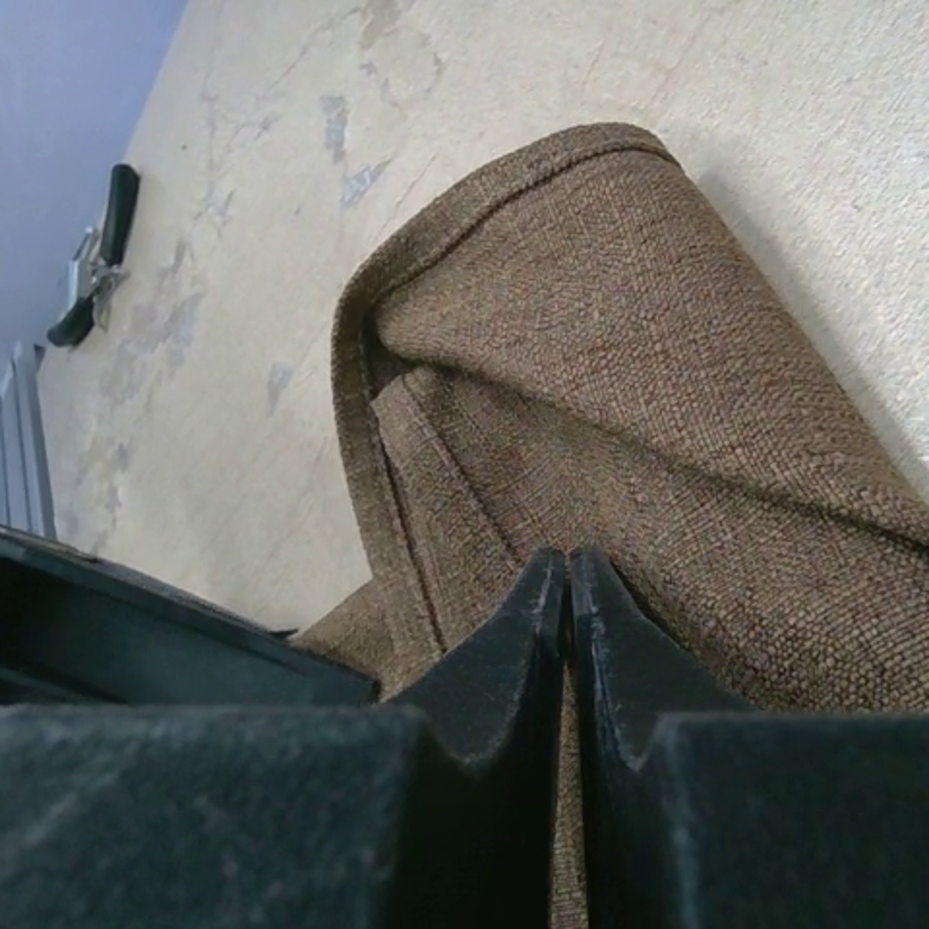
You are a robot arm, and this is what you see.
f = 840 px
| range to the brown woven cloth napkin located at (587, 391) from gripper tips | 0.03 m |
